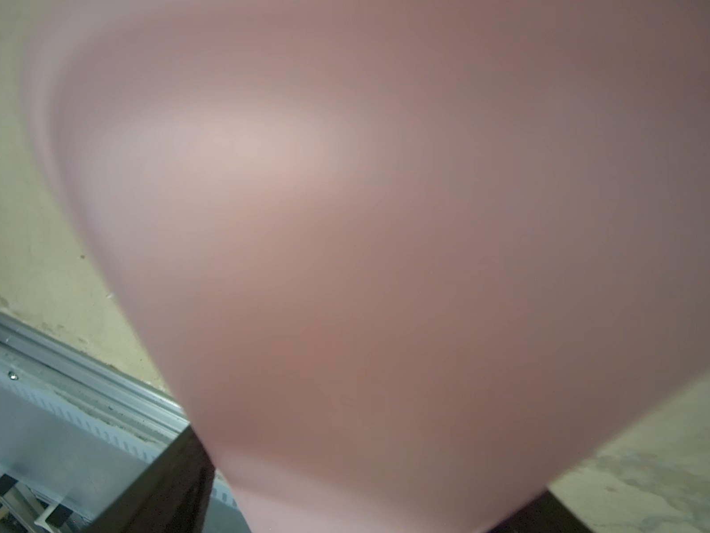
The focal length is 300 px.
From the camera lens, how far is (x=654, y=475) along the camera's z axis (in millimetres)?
142

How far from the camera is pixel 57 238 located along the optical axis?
165mm

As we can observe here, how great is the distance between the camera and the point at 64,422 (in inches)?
11.70

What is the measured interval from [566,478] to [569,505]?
0.023 metres

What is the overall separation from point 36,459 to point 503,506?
0.637 meters

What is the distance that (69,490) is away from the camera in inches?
17.28

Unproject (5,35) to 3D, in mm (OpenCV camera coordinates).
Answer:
(-140, -86, 110)

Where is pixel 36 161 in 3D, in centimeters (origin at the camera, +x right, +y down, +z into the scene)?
(-15.9, -4.9, 13.9)

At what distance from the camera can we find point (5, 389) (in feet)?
0.967

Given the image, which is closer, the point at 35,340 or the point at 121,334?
the point at 121,334

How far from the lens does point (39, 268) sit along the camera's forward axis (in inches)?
7.26

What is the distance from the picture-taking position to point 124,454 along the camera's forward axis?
297 mm

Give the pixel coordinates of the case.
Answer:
(376,231)

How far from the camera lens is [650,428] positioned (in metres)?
0.129

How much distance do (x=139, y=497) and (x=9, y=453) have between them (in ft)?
2.166

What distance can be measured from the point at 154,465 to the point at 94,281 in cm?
16.6

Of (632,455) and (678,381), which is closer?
(678,381)

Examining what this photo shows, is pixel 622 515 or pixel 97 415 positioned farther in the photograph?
pixel 97 415
